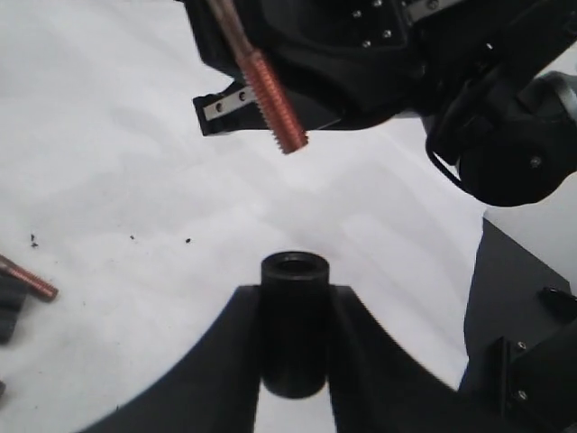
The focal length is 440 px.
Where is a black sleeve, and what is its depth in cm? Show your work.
Pixel: (293, 336)
Opposite edges: (295, 252), (295, 399)
Apparent span = 399 − 252 = 147 px
Real span ≈ 3.5 cm
Distance from the camera = focal length × real span ÷ apparent span = 440 × 3.5 ÷ 147 = 10.5 cm
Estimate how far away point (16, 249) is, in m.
0.266
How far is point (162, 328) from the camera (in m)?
0.274
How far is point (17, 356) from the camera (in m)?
0.224
